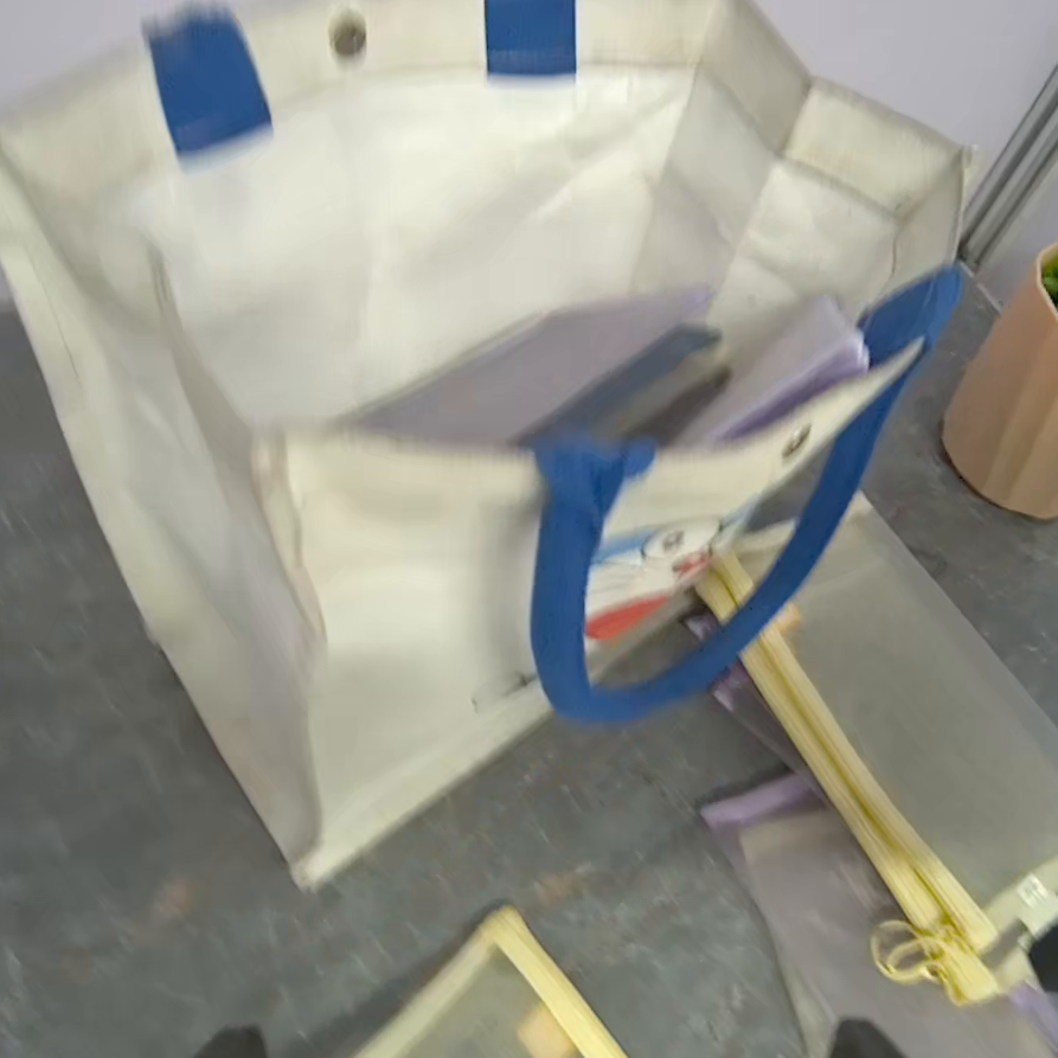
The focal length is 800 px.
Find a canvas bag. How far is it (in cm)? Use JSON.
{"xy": [338, 180], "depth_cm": 32.4}
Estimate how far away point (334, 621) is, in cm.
22.2
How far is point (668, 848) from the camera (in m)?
0.387
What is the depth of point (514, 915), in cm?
35.4
